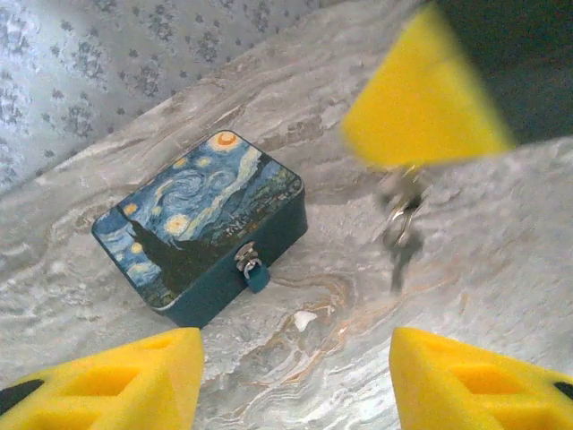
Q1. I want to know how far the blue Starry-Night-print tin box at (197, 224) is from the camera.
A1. roughly 31.7 cm

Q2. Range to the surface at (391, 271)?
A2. roughly 35.0 cm

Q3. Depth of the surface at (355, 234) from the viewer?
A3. roughly 37.9 cm

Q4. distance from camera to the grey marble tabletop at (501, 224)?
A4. roughly 36.5 cm

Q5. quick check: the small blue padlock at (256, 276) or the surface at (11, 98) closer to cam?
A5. the small blue padlock at (256, 276)

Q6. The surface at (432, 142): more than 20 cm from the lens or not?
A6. no

